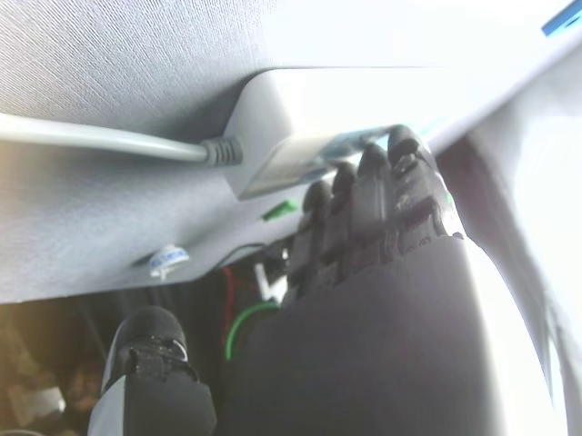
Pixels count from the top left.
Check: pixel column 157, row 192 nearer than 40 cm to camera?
yes
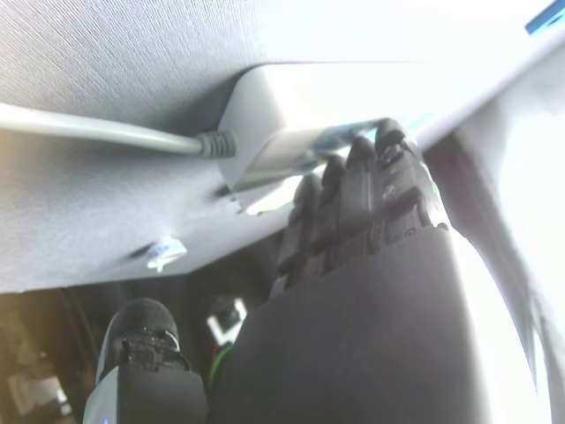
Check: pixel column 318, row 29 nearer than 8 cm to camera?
no
